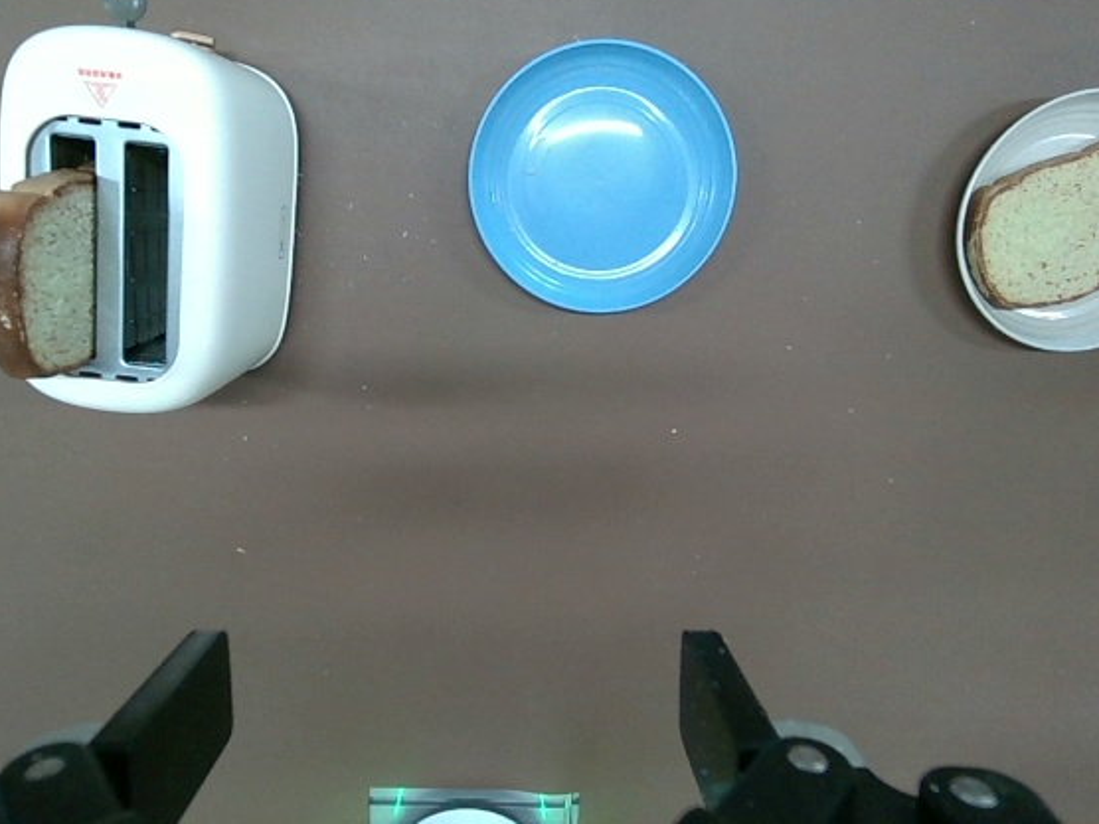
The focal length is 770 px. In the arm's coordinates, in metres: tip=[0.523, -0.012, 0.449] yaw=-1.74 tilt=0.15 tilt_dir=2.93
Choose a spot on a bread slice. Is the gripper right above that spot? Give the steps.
Bread slice: pixel (36, 236)
Spot straight below the gripper: (497, 300)
Gap right in the image ≈ -0.225 m
Gap up in the image ≈ 0.074 m
Image right, in the arm's axes = (cos(yaw), sin(yaw)) = (cos(-1.74), sin(-1.74)) = (-0.168, -0.986)
Image up, in the arm's axes = (-sin(yaw), cos(yaw)) = (0.986, -0.168)
Move = gap right × image right + gap up × image up = -0.225 × (-0.168, -0.986) + 0.074 × (0.986, -0.168) = (0.111, 0.209) m
Goal = tip + move = (0.523, -0.012) + (0.111, 0.209) = (0.634, 0.197) m
Distance to move = √(0.111² + 0.209²) = 0.237 m
Lined up (within 0.02 m)? 0.237 ≥ 0.02, so no
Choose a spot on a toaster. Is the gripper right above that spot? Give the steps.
Toaster: pixel (186, 131)
Spot straight below the gripper: (497, 300)
Gap right in the image ≈ -0.167 m
Gap up in the image ≈ 0.127 m
Image right, in the arm's axes = (cos(yaw), sin(yaw)) = (cos(-1.74), sin(-1.74)) = (-0.168, -0.986)
Image up, in the arm's axes = (-sin(yaw), cos(yaw)) = (0.986, -0.168)
Move = gap right × image right + gap up × image up = -0.167 × (-0.168, -0.986) + 0.127 × (0.986, -0.168) = (0.153, 0.143) m
Goal = tip + move = (0.523, -0.012) + (0.153, 0.143) = (0.676, 0.131) m
Distance to move = √(0.153² + 0.143²) = 0.209 m
Lined up (within 0.02 m)? 0.209 ≥ 0.02, so no
